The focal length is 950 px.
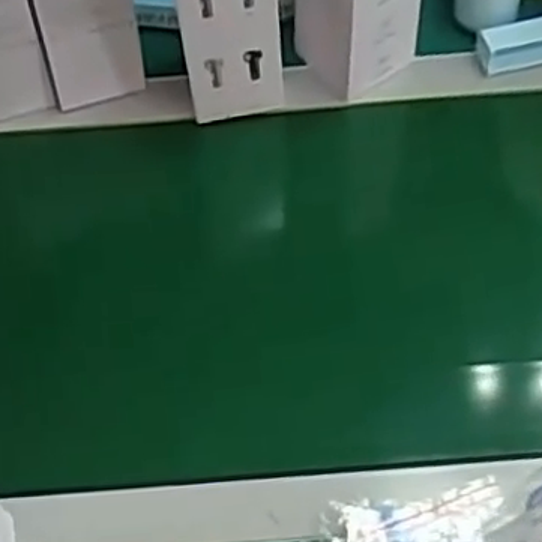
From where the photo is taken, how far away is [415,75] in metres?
0.774

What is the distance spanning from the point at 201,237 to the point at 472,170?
1.160 ft

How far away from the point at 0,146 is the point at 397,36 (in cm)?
34.4

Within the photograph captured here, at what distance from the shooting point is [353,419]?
110.6 cm

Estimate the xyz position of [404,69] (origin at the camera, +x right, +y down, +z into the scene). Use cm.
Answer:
(10.6, -16.0, 77.1)

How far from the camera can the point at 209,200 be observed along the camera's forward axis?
0.835m

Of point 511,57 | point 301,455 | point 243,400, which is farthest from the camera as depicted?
point 301,455

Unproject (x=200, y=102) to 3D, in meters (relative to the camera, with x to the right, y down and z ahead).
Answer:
(-0.054, -0.128, 0.733)

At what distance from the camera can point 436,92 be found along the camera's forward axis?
2.521ft

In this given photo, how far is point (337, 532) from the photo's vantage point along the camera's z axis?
55.9 cm

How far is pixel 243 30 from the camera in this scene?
68.6 cm

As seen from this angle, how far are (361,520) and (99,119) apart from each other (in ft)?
1.320

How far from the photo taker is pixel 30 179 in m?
0.825

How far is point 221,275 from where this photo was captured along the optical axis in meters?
0.888

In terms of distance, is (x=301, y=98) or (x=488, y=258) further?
(x=488, y=258)

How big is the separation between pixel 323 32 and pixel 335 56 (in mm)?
20

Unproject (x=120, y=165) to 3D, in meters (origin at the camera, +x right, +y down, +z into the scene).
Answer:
(-0.130, -0.091, 0.828)

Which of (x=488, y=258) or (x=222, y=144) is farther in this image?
(x=488, y=258)

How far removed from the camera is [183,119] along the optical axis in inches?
31.32

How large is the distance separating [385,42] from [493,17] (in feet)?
0.315

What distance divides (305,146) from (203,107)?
101 mm

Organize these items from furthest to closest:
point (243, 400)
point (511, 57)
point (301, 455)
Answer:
1. point (301, 455)
2. point (243, 400)
3. point (511, 57)
